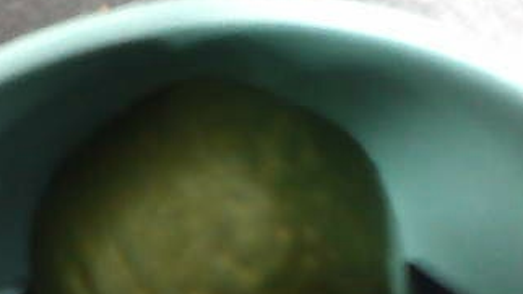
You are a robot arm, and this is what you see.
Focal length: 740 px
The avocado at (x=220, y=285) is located 38 mm from the end effector's fingertips.
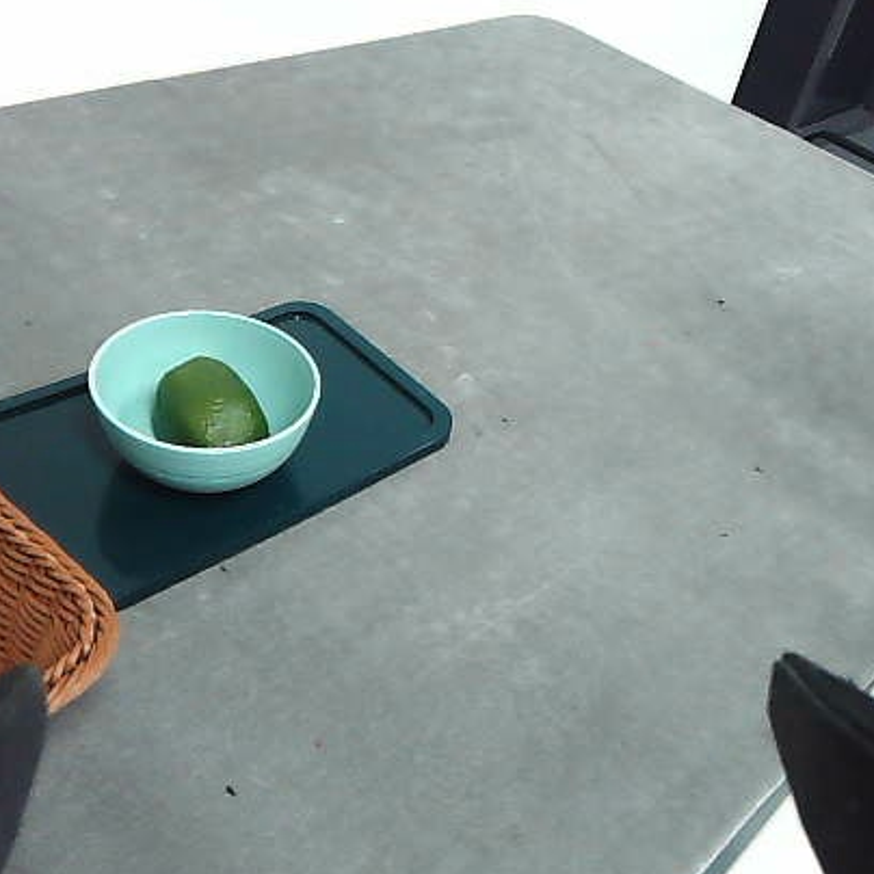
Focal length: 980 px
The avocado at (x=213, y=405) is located 429 mm from the end effector's fingertips.
